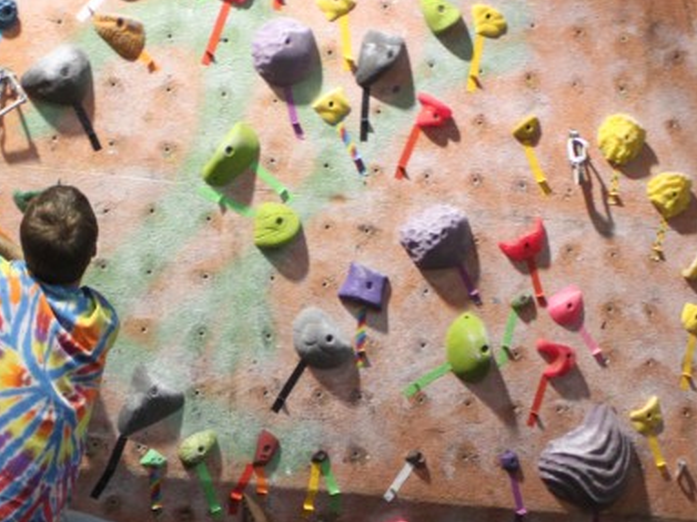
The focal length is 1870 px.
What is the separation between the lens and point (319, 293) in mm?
4410

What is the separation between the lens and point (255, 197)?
441cm

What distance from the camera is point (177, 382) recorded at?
4231mm

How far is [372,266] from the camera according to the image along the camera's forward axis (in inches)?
176

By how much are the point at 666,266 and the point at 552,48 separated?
62 centimetres

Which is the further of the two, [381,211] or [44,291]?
[381,211]

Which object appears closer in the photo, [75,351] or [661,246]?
[75,351]

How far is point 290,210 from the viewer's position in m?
4.42

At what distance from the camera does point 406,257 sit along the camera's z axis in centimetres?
450

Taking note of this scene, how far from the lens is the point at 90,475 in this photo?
13.6 feet

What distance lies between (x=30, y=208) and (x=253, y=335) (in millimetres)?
773

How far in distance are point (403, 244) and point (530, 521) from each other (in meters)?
0.74

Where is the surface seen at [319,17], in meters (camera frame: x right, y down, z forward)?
(-0.07, -0.60, 4.59)

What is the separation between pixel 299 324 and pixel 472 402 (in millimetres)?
476

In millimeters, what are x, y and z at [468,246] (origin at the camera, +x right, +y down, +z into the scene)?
(289, -35, 4535)

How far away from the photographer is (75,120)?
14.0 feet

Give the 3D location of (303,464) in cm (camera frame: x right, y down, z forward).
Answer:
(-11, 47, 434)

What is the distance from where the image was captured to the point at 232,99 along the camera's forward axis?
4.45m

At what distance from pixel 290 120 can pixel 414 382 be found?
2.28 ft

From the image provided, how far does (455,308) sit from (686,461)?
704mm
